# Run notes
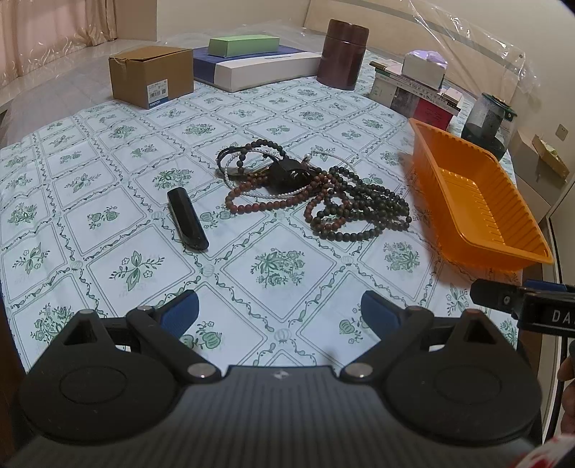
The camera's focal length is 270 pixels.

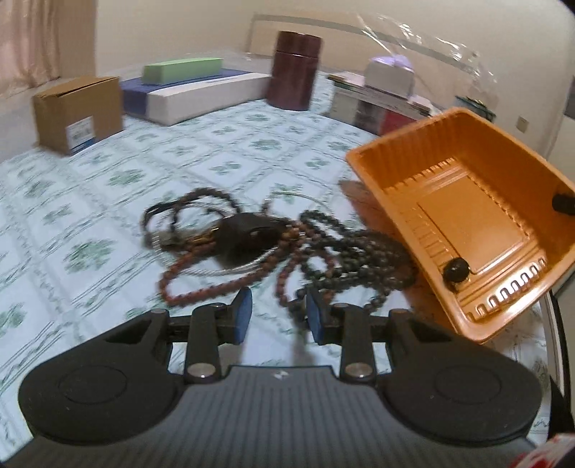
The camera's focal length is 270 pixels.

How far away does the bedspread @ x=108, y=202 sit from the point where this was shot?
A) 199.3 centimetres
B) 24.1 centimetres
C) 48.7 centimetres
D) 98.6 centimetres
B
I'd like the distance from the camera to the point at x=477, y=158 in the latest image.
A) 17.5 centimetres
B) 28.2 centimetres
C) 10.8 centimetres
B
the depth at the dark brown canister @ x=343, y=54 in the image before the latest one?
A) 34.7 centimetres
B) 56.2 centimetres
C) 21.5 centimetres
B
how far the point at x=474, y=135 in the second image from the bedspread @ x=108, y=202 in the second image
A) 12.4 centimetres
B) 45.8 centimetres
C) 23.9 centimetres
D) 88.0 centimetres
B
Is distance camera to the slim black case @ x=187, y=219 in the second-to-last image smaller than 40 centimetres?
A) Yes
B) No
A
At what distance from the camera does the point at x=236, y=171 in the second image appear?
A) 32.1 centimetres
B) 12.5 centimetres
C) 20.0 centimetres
A
